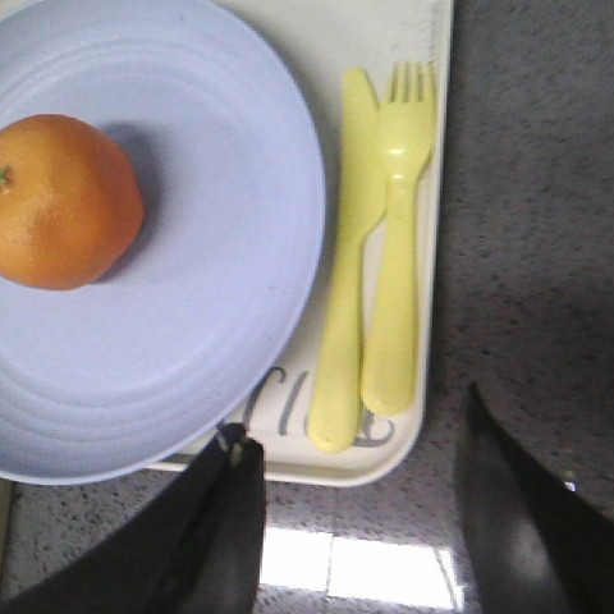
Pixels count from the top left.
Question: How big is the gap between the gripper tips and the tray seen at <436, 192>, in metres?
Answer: 0.173 m

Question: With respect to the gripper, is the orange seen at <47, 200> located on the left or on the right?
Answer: left

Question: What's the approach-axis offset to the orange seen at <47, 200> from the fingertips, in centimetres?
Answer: 14.1 cm

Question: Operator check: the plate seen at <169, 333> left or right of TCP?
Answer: left

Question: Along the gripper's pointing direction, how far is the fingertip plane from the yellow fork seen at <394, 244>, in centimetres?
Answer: 16.4 cm

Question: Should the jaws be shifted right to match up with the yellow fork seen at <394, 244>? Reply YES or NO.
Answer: YES

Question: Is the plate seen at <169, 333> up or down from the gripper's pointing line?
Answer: down

